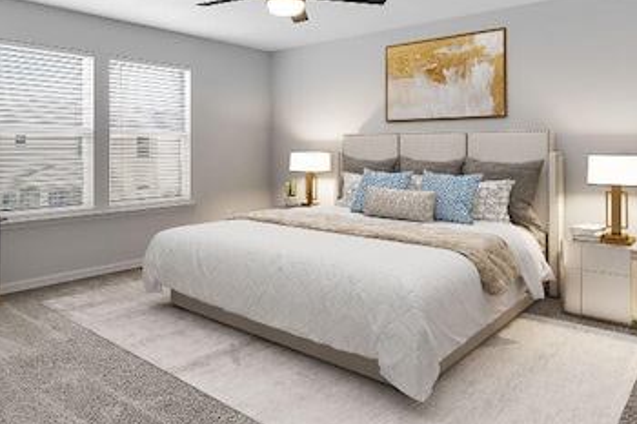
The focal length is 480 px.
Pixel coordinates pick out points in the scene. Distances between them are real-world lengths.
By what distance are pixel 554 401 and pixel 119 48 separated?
4.82 metres

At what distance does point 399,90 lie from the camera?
16.9 feet

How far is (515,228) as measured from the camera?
150 inches

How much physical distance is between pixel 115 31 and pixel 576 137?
181 inches

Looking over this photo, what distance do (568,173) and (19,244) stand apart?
4.95 meters

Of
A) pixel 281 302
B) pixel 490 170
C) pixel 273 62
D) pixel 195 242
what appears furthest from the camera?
pixel 273 62

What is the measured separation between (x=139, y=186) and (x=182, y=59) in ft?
5.01

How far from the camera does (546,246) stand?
13.4ft

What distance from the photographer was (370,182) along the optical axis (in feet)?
15.3

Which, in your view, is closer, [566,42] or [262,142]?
[566,42]

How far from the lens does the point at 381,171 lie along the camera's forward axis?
4868 millimetres

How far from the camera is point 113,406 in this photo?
2.61m

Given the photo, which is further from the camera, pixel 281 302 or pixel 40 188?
pixel 40 188

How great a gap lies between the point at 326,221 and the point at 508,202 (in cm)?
156

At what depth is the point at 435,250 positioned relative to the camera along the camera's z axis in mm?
3010

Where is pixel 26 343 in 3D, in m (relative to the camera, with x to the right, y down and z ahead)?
(-1.91, 0.83, 3.40)

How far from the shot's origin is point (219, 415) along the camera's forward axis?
250 centimetres

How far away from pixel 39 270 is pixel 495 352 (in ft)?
13.1

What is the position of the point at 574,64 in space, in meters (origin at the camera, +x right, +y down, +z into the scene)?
(2.25, -1.30, 3.99)

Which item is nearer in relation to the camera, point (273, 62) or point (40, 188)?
point (40, 188)

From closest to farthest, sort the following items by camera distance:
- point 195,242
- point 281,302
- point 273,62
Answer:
point 281,302
point 195,242
point 273,62

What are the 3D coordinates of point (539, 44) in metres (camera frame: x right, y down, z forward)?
(2.04, -1.55, 4.16)

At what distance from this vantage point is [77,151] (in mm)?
4822
